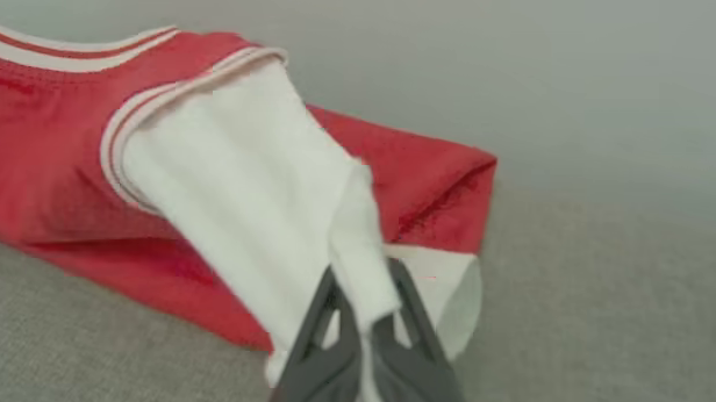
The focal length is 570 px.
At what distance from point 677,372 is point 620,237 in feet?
0.234

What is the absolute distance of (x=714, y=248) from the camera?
0.258m

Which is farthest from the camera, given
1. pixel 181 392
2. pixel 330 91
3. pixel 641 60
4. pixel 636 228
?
pixel 330 91

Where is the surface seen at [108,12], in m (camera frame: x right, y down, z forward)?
(-0.208, -0.158, 0.482)

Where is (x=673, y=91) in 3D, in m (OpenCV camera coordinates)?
(0.218, -0.076, 0.396)

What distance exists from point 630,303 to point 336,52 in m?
0.299

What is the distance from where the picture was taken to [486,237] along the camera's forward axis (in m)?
0.253

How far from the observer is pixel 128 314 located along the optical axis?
0.216m

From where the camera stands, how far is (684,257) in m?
0.252

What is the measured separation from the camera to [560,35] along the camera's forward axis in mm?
392

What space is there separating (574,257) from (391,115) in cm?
25.5

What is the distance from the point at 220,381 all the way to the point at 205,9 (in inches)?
13.49

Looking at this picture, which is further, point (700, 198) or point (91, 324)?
point (700, 198)

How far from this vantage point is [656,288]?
236 mm

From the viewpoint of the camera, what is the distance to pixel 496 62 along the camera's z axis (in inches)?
16.45

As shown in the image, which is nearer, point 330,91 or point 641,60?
point 641,60

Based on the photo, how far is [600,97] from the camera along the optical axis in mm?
413

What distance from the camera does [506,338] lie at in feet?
0.697

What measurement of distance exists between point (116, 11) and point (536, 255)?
1.325 feet

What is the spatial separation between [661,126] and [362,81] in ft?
0.741

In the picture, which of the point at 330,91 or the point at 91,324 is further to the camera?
the point at 330,91

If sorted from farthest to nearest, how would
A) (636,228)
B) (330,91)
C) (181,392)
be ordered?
(330,91), (636,228), (181,392)

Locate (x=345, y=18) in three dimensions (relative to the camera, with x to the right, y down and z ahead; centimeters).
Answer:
(-0.9, -13.4, 42.7)
